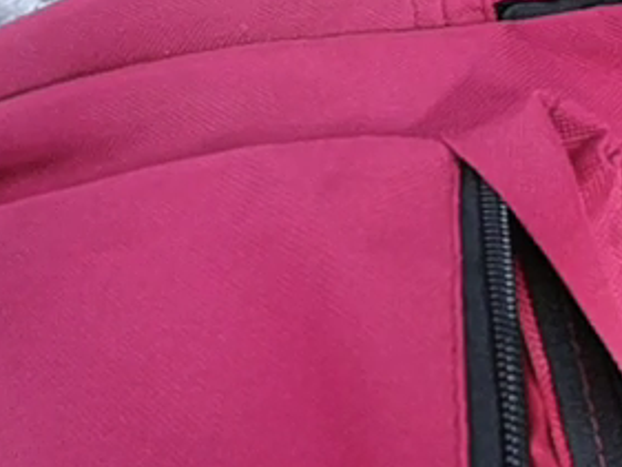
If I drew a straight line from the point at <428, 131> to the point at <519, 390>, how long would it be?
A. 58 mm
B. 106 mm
A.

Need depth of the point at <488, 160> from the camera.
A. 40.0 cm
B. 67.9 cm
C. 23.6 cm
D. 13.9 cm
D.

